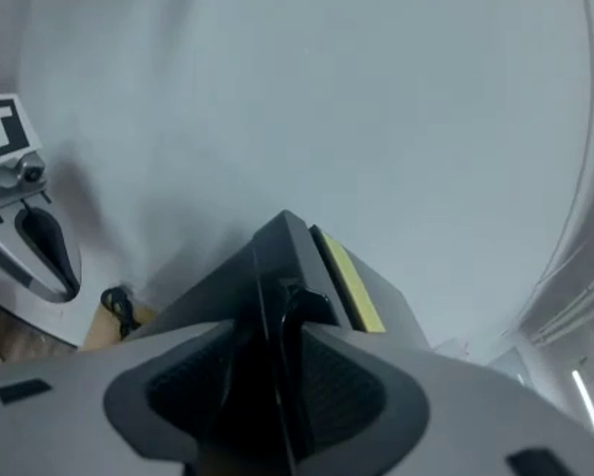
Camera distance of the point at (310, 171)?
around 13.6 inches
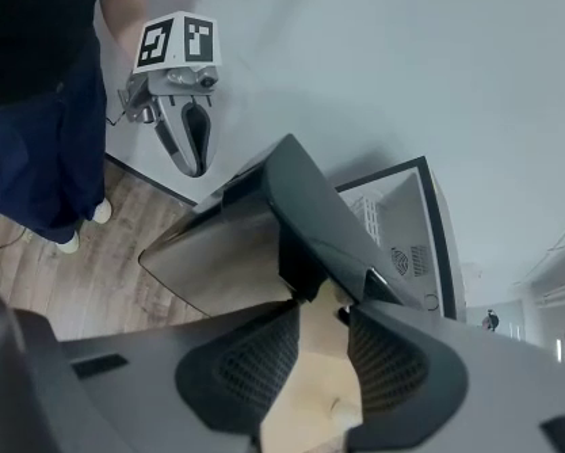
Camera distance of the point at (369, 132)?
around 21.4 inches
